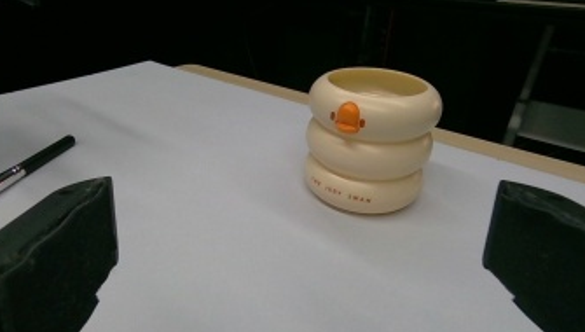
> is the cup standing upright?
Yes, the cup is standing upright.
> Estimate how far from the lens pixel [299, 238] is. Give it in cm. Answer in JSON.
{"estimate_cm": 28.3}
> Of the spot seen at [0, 180] and pixel [154, 100], which sits deeper in the scene? Answer in JSON.
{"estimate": "pixel [154, 100]"}
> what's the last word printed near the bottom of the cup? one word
Swan
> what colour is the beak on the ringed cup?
The beak is orange.
